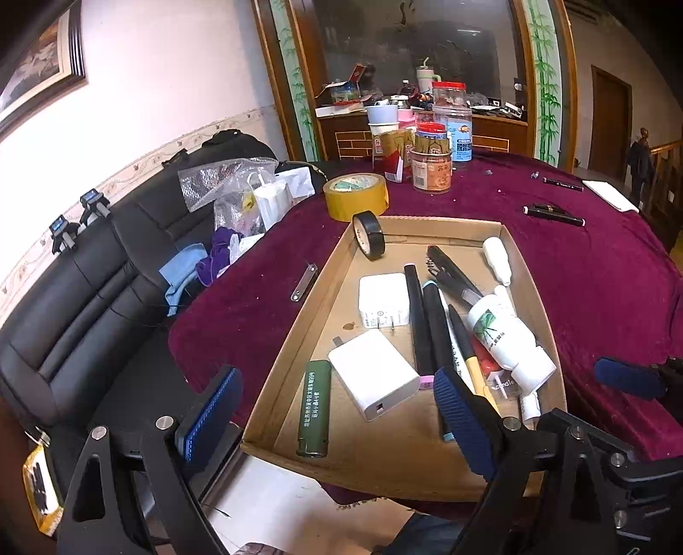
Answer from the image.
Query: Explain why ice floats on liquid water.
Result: Ice floats because it is less dense than liquid water.
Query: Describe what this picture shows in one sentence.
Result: A shallow cardboard box of small items such as chargers, pens and a white bottle sits on a table with a dark red cloth, next to a black sofa, with gripper parts visible at the bottom.
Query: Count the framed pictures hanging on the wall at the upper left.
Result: One
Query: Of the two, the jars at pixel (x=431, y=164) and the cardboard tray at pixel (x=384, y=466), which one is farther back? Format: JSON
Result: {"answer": "jars"}
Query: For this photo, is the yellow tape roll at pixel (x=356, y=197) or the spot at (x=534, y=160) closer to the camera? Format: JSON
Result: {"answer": "yellow tape roll at pixel (x=356, y=197)"}
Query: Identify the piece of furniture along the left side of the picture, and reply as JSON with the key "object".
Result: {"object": "black sofa"}
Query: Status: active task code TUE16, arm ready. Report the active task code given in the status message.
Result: TUE16
